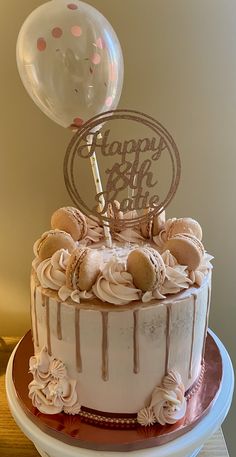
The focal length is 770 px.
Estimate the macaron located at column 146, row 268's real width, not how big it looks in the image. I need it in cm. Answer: It's about 4.3 cm across.
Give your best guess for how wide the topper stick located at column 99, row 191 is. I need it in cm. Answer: 0.7 cm or so.
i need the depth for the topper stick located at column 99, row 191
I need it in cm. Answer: Roughly 87.1 cm.
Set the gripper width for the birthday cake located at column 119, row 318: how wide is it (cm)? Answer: I'd put it at 18.4 cm.
